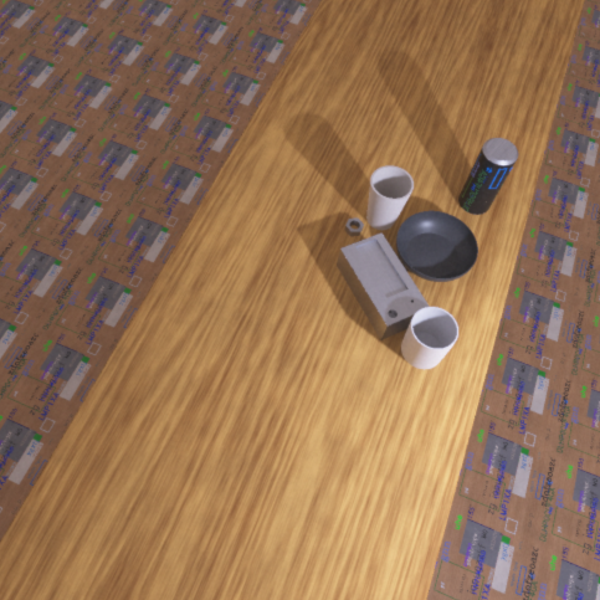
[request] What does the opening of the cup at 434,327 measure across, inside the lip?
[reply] about 6.0 cm
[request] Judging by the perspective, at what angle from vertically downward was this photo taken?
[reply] about 28°
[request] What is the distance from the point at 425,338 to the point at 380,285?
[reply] about 10.2 cm
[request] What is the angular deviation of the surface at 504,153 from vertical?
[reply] about 90°
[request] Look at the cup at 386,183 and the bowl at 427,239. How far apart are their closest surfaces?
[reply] about 1.4 cm
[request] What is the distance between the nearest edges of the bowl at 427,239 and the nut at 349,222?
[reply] about 5.6 cm
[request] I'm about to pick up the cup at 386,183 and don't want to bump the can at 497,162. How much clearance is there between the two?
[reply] about 10.3 cm
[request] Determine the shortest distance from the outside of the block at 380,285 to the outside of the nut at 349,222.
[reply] about 3.3 cm
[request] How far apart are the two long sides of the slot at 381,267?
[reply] about 3.5 cm
